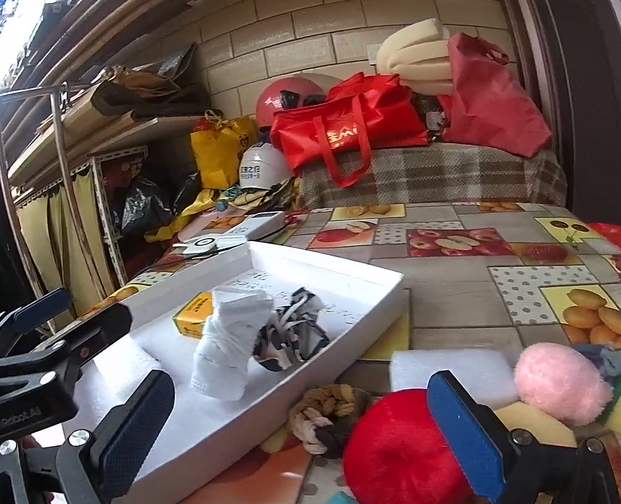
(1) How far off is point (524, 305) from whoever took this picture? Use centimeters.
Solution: 26.0
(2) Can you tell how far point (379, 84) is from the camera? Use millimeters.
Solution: 711
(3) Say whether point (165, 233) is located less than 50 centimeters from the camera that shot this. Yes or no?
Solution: no
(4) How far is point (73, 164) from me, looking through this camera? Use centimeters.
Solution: 91.6
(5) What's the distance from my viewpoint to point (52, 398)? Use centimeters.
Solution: 7.3
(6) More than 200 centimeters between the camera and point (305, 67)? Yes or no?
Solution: no
